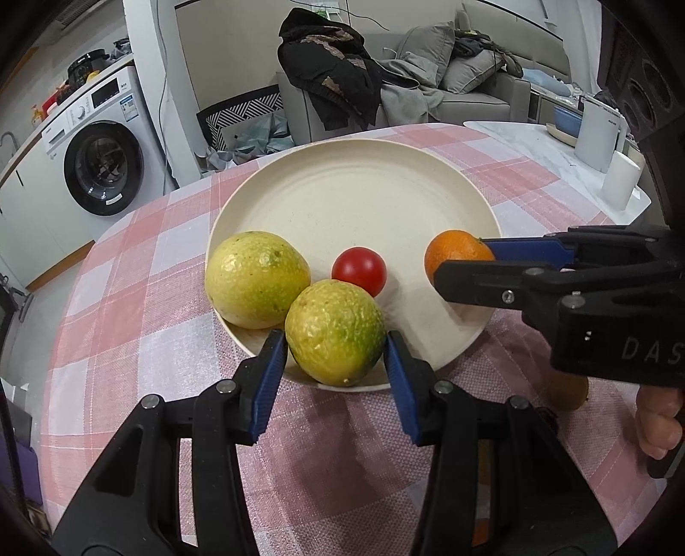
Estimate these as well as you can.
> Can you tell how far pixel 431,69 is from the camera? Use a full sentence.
The camera is separated from pixel 431,69 by 103 cm.
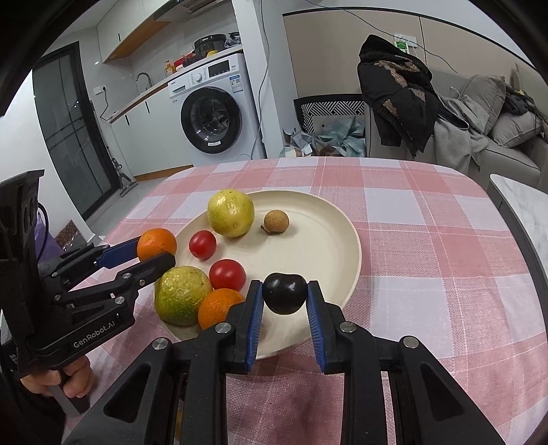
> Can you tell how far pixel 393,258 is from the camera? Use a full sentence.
The camera is separated from pixel 393,258 by 18 cm.
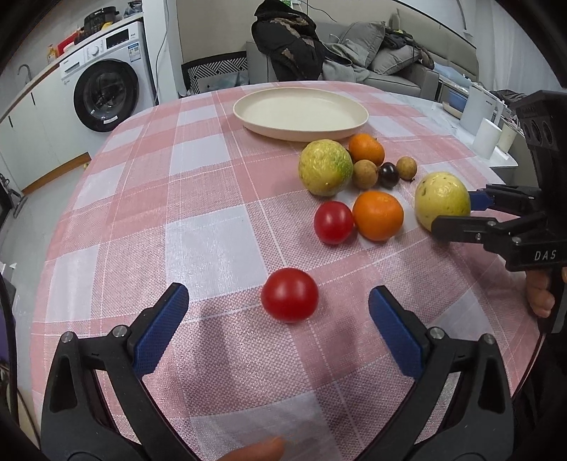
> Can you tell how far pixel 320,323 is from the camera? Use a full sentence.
The camera is separated from pixel 320,323 by 12 cm.
